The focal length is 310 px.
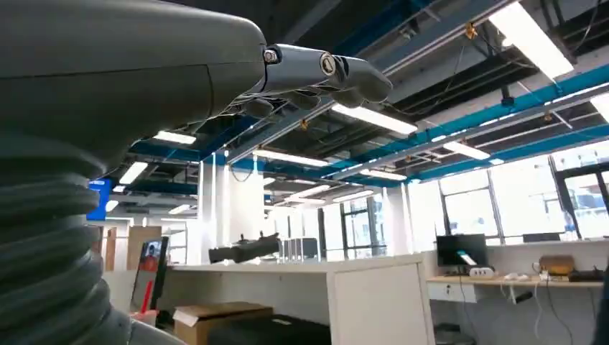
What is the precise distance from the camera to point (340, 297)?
409mm

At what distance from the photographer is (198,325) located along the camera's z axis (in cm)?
73.2
